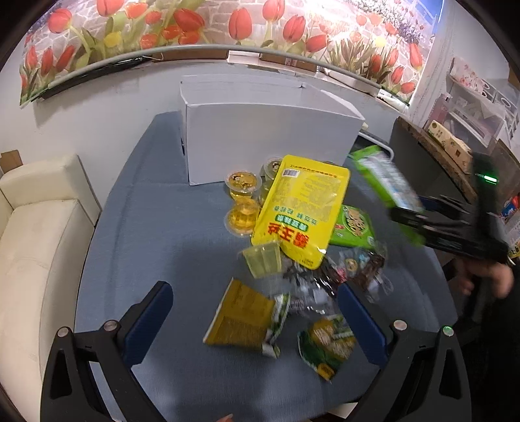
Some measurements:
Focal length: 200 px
Could you tell me whether the large yellow packet would fit into a gap 36 mm wide? Reply YES or NO.
NO

Between the white box at (239, 120) and the large yellow packet at (300, 210), how far is it? In millimetres, please. Roughly is fine.
127

